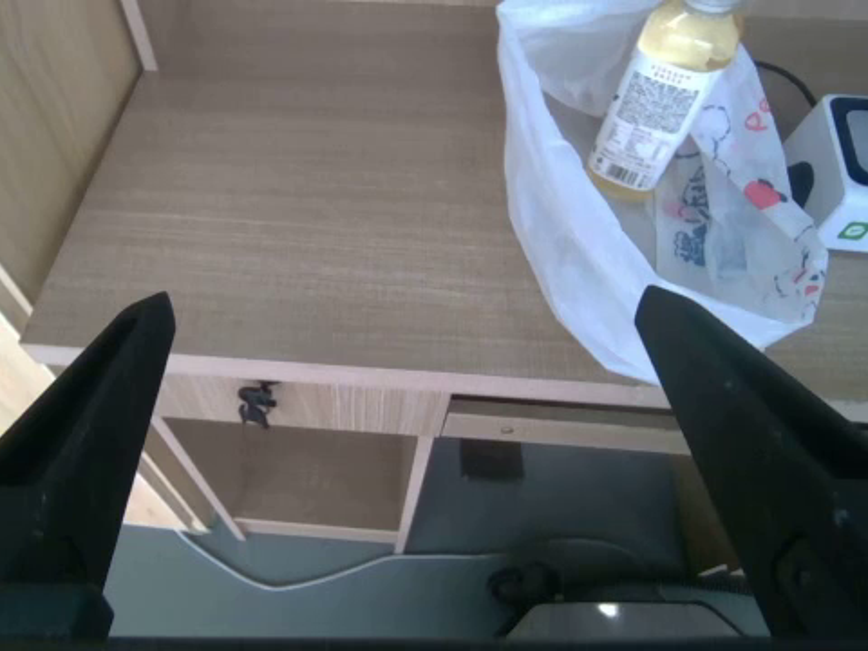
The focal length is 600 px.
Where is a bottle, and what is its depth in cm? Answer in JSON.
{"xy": [691, 37], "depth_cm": 39.4}
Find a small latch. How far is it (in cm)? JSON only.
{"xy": [257, 398], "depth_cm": 46.2}
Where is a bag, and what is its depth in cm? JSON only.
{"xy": [722, 232], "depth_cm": 46.5}
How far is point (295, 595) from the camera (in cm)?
100.5
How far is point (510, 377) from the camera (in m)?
0.41
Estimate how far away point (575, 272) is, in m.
0.39
